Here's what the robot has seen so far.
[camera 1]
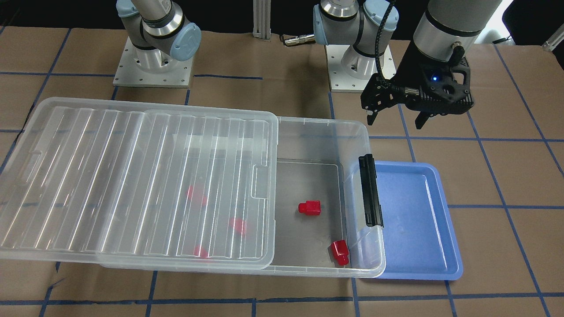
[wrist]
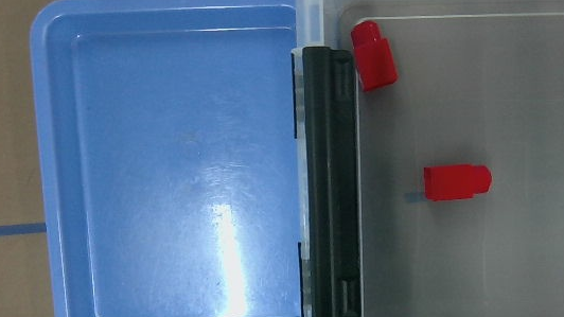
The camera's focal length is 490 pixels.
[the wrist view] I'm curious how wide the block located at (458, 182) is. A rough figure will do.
About 32 mm.
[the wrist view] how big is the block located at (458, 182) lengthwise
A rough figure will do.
Maybe 62 mm.
